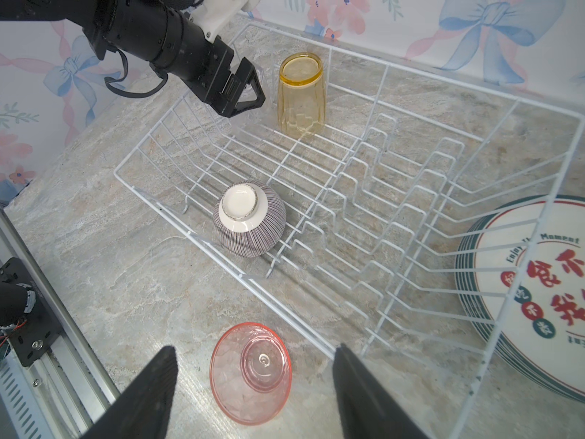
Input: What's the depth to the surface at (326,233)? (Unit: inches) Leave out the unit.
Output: 15.1
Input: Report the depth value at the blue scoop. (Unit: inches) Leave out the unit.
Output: Can't see any blue scoop
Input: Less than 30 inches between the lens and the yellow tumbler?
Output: Yes
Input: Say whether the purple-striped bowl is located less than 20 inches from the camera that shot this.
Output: Yes
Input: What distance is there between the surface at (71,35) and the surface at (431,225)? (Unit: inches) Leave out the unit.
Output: 31.0
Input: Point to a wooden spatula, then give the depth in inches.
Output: Not found
